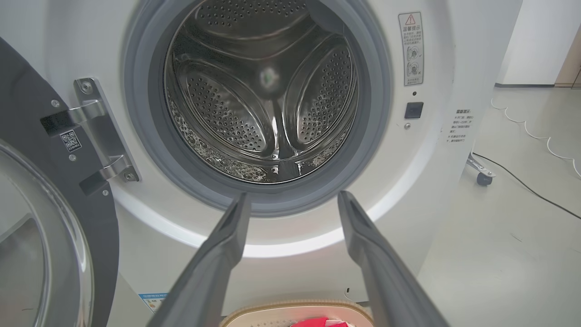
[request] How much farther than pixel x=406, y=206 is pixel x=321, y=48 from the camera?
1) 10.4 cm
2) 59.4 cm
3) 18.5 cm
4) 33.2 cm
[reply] 3) 18.5 cm
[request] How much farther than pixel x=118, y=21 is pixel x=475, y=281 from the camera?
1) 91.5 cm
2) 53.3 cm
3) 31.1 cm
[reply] 3) 31.1 cm
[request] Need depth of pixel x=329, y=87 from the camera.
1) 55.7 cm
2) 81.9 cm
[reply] 1) 55.7 cm
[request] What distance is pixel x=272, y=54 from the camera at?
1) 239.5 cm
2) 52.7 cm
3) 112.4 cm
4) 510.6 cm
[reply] 2) 52.7 cm
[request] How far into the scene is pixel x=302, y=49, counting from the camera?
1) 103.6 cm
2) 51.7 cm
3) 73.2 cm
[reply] 2) 51.7 cm
